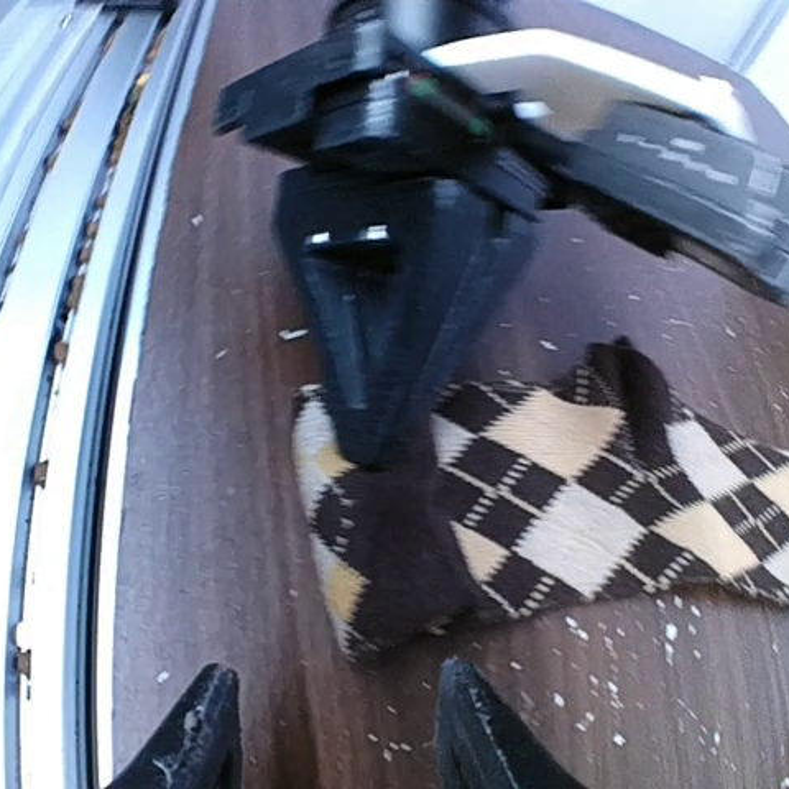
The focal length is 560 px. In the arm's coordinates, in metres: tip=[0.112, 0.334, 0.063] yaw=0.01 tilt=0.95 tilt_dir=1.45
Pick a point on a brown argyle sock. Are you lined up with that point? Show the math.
Brown argyle sock: pixel (581, 489)
Going straight down, the gripper lands at: (304, 690)
Gap right in the image ≈ 0.092 m
Gap up in the image ≈ 0.059 m
Image right, in the arm's axes = (cos(yaw), sin(yaw)) = (cos(0.01), sin(0.01)) = (1.000, 0.010)
Image up, in the arm's axes = (-sin(yaw), cos(yaw)) = (-0.010, 1.000)
Move = gap right * image right + gap up * image up = 0.092 * (1.000, 0.010) + 0.059 * (-0.010, 1.000) = (0.091, 0.060) m
New position = tip + move = (0.112, 0.334) + (0.091, 0.060) = (0.203, 0.394) m
Length of the move = sqrt(0.091^2 + 0.060^2) = 0.109 m
Lined up (within 0.02 m)? 0.109 >= 0.02, so no
